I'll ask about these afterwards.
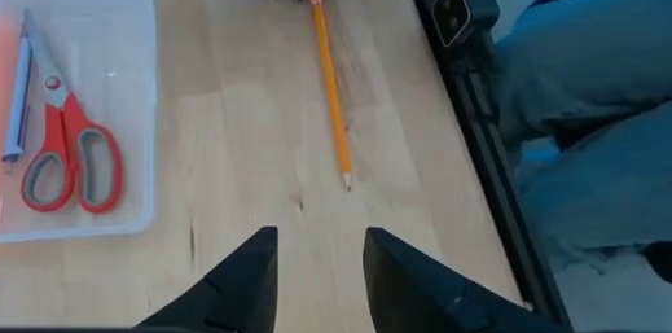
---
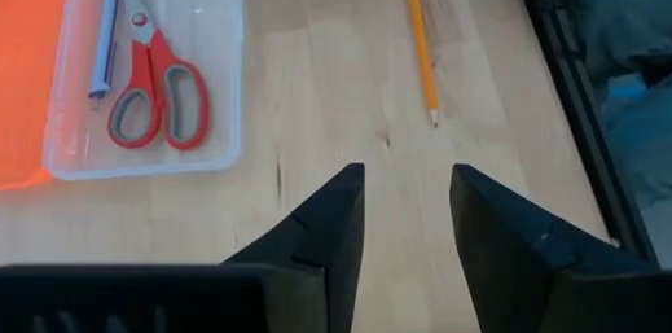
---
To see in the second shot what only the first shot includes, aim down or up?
up
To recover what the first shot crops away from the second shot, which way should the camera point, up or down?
down
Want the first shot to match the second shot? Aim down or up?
down
